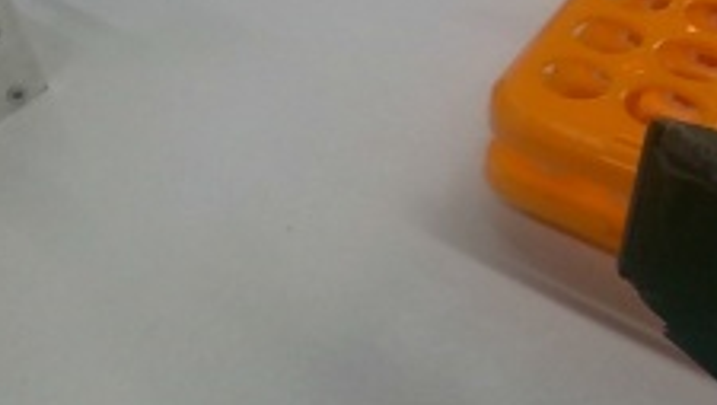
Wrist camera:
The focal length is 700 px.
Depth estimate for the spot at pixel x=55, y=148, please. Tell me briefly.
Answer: Maybe 254 millimetres.
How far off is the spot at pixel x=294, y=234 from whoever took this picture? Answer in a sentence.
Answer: I'd say 223 millimetres.
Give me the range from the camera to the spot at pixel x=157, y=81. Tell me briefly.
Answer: Somewhere near 277 millimetres.
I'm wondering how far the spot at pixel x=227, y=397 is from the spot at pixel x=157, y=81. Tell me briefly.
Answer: 145 millimetres
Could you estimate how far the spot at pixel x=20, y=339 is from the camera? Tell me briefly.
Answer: Maybe 199 millimetres.
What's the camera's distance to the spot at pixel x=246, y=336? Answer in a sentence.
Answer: The spot at pixel x=246, y=336 sits about 199 millimetres away.
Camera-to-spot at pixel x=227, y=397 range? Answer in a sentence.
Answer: It's 187 millimetres away.
